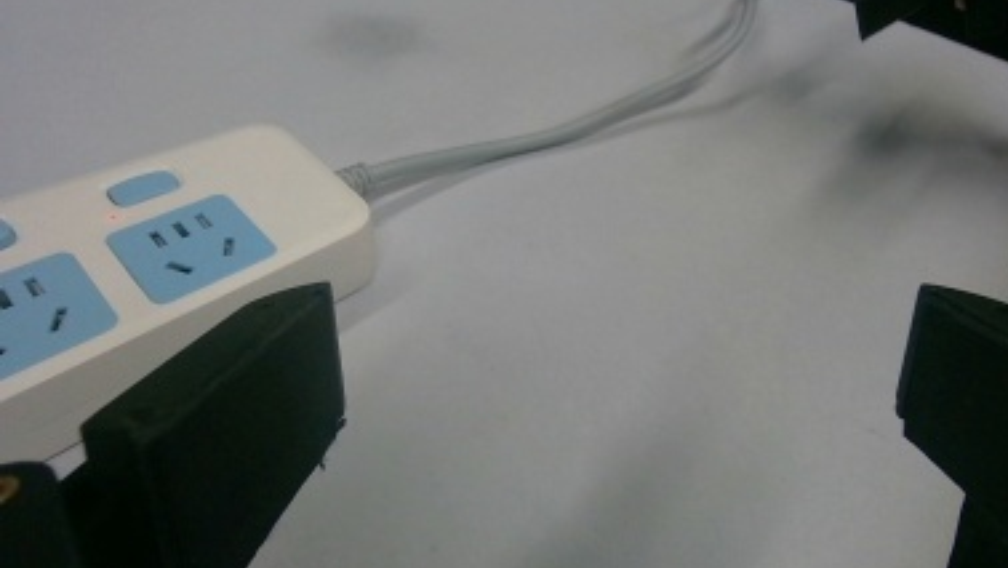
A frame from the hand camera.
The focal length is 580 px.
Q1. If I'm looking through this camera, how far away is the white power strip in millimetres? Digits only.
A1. 155

